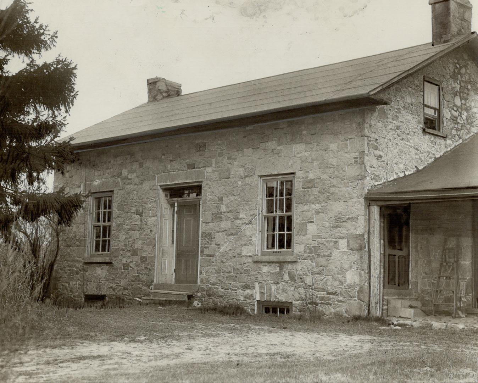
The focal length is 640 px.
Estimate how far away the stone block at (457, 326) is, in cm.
1061.7
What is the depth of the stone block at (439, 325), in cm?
1064.1
